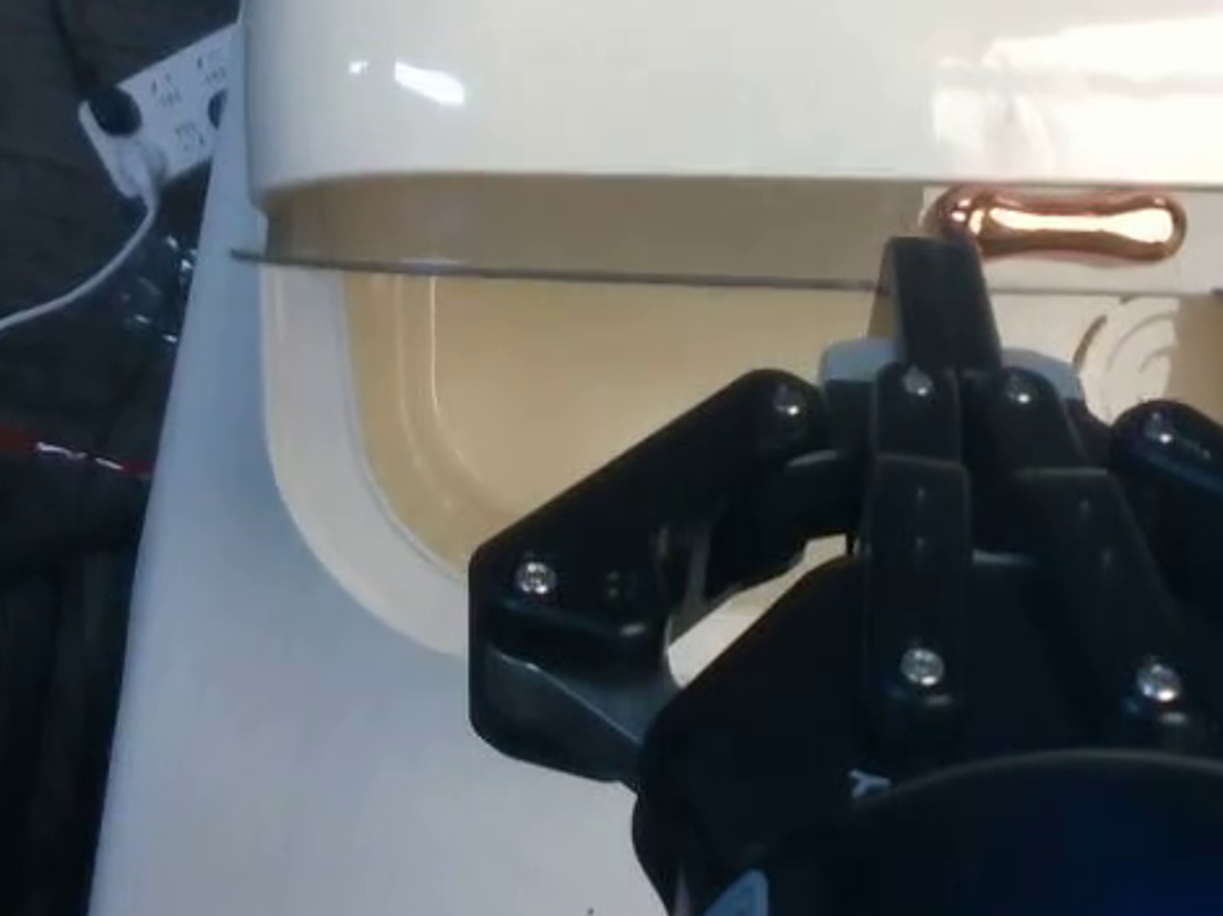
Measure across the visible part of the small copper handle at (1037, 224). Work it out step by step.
Physical size ≈ 4.5 cm
Endpoints: (927, 222), (1185, 227)
Size in the image = √((1185 - 927)² + (227 - 222)²) = 258 px
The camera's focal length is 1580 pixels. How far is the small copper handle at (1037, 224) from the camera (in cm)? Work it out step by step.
Distance = focal length · physical size / size in the image = 1580 · 4.5 / 258 = 27.6 cm
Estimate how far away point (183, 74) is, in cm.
126.6
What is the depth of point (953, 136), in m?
0.279
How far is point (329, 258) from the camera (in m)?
0.293
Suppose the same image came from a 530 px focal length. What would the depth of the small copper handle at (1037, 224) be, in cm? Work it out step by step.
Distance = focal length · physical size / size in the image = 530 · 4.5 / 258 = 9.2 cm
